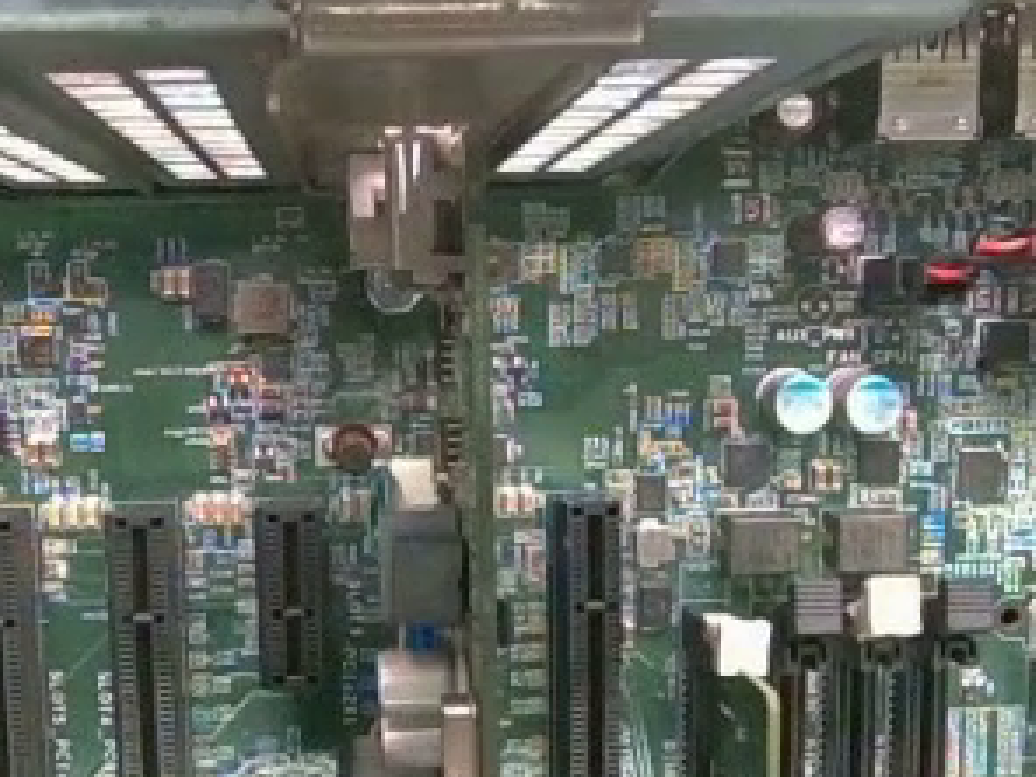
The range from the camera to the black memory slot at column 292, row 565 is 189 mm.
